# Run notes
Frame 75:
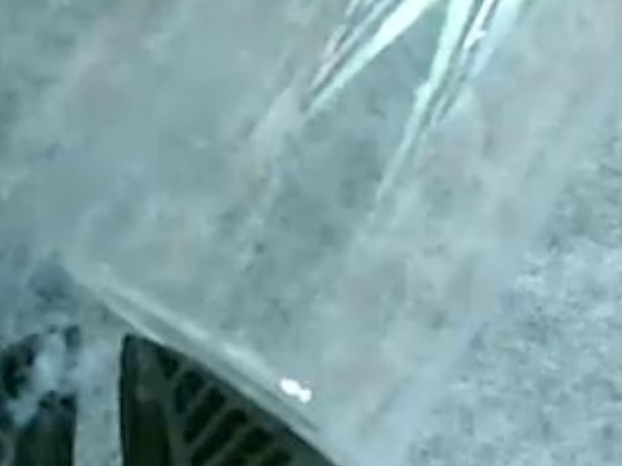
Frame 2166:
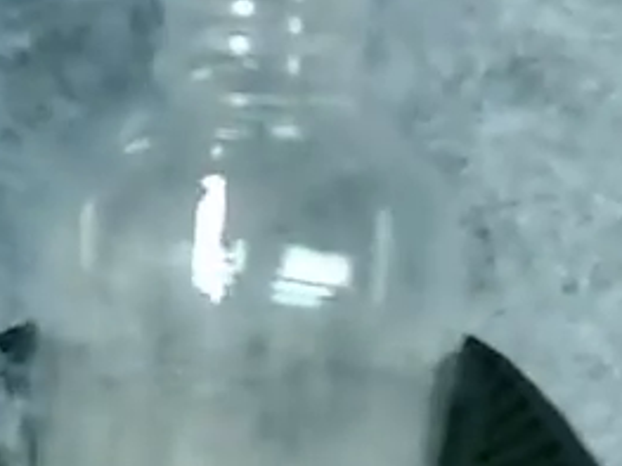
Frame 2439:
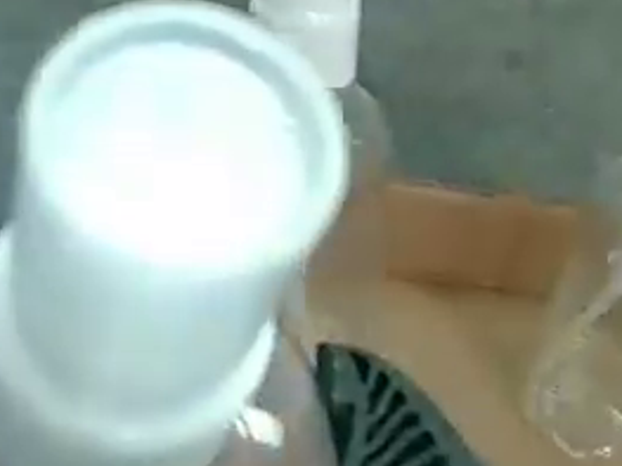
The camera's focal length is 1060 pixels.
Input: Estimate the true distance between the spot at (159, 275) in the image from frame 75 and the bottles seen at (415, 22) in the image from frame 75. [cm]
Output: 4.7cm
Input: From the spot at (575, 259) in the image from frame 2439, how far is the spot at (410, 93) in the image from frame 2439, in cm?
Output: 12.2cm
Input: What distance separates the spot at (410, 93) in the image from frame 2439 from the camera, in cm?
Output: 36.5cm
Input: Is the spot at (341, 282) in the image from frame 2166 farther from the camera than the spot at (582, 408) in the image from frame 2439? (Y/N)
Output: N
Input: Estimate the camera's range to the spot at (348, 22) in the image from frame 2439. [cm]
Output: 21.2cm
